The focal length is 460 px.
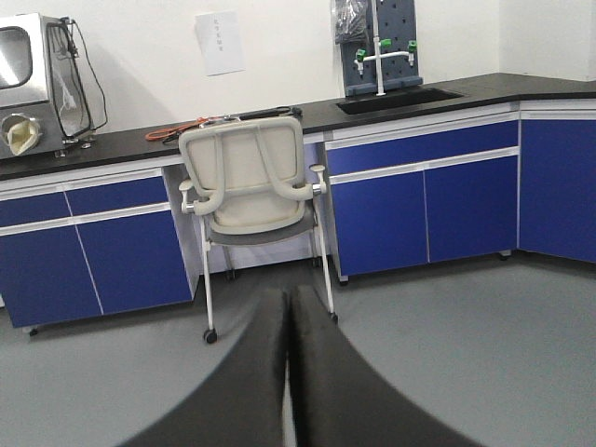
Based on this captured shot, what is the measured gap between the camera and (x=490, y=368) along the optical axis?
1478 mm

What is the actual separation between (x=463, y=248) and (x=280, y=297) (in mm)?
2099

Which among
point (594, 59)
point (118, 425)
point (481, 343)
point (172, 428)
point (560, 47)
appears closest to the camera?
point (172, 428)

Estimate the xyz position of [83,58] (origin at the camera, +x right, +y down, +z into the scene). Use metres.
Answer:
(-1.001, -0.697, 2.258)

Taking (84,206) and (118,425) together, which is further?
(84,206)

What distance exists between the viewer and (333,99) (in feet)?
8.149

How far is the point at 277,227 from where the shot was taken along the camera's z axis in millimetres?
1654

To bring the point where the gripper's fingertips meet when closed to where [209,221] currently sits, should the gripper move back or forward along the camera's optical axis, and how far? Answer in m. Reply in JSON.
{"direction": "forward", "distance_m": 1.585}

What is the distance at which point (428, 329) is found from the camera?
67.94 inches

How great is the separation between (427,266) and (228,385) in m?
2.200

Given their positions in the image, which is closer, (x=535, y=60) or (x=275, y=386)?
(x=275, y=386)

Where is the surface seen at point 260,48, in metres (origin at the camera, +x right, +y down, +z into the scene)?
(-0.144, -0.784, 2.372)

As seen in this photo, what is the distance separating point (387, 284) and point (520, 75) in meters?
1.200

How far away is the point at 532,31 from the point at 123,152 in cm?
191.3

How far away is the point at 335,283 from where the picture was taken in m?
2.123

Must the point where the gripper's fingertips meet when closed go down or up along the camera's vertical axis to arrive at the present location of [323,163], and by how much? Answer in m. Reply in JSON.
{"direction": "up", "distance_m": 0.187}

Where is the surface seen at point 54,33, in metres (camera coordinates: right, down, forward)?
(-1.012, -0.726, 2.001)

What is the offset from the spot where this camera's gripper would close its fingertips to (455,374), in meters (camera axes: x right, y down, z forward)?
(0.536, 0.528, 1.354)

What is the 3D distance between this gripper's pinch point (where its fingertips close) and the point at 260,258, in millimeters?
2257

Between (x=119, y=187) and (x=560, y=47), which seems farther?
(x=560, y=47)

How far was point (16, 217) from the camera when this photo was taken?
184.1 centimetres

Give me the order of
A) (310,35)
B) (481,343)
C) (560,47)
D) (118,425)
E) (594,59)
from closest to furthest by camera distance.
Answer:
1. (118,425)
2. (481,343)
3. (594,59)
4. (560,47)
5. (310,35)

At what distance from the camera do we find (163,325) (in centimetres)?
200.6

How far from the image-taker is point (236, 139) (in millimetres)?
1504

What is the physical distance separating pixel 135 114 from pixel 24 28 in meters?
0.663

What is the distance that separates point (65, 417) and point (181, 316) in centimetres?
61.5

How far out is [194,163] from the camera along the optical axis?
154.8cm
